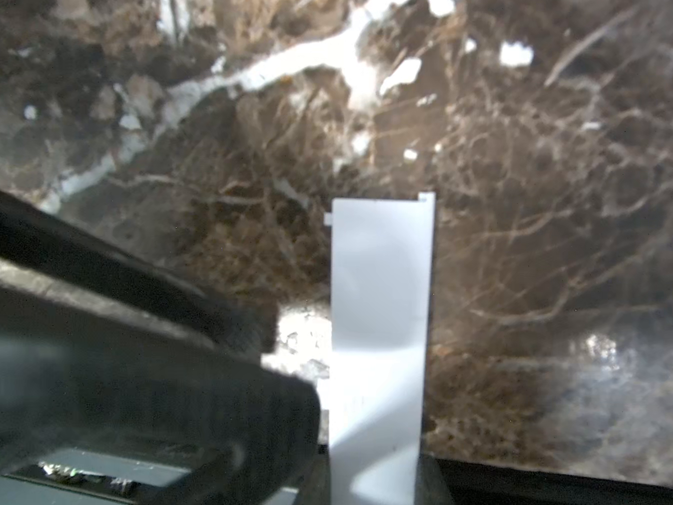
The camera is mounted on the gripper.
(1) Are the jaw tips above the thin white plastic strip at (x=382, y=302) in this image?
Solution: No.
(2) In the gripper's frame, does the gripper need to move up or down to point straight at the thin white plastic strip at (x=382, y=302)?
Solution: Move the gripper up.
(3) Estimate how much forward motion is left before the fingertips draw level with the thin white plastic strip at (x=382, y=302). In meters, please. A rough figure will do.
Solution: About 0.01 m along the axis.
